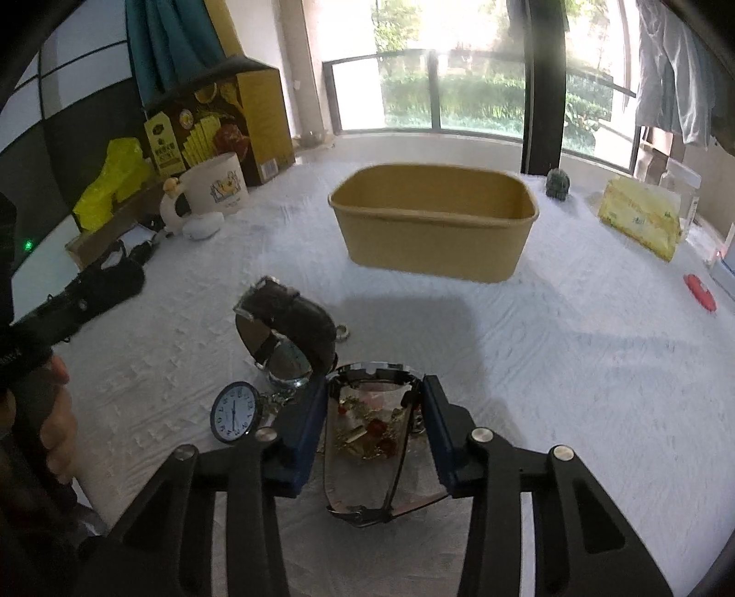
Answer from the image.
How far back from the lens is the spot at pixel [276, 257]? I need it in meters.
0.262 meters
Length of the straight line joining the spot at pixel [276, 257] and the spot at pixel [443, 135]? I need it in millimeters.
1854 millimeters
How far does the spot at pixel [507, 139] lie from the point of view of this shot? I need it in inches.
58.3 inches
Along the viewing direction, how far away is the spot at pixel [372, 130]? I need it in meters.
1.800 meters
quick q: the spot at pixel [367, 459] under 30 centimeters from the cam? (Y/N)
Y
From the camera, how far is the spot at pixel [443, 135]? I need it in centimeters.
161.5 centimeters
